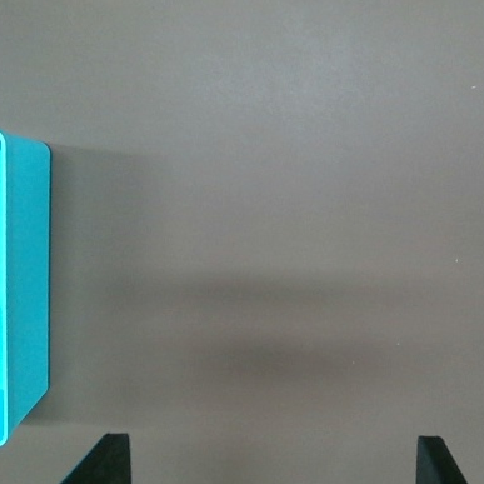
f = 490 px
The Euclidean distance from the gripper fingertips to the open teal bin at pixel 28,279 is 443 millimeters.
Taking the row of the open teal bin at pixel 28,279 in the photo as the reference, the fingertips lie below it.
